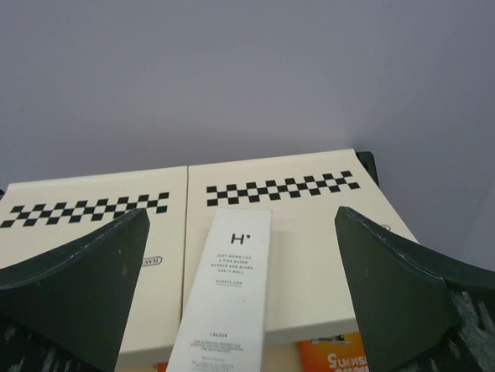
To line the gripper up with the white box at pixel column 221, row 333 along the image's horizontal axis, should it move left or right? left
Horizontally in the photo, is the path from the orange pack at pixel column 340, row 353 to the white box at pixel column 221, row 333 to the right or to the left? left
Tell me: is the orange pack closer to or farther from the camera than the white box at pixel column 221, row 333? farther
